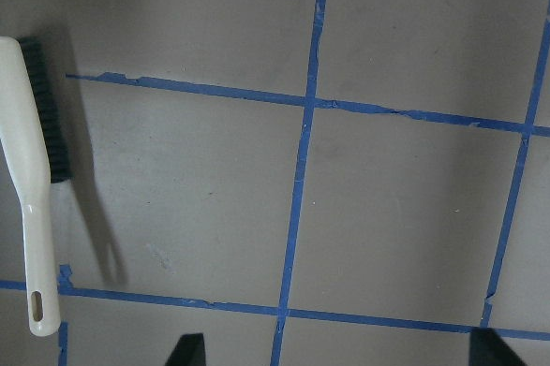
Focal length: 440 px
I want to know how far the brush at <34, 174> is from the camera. The distance between the lens and the brush at <34, 174> is 41.1 centimetres.
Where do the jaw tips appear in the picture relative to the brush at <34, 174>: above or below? In the picture, the jaw tips are below the brush at <34, 174>.
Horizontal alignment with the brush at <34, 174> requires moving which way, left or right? To line up with the brush at <34, 174>, the gripper must shift left.
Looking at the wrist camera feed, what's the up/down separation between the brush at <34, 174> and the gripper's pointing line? In the gripper frame, the vertical correction needed to align with the brush at <34, 174> is 3.9 centimetres up.
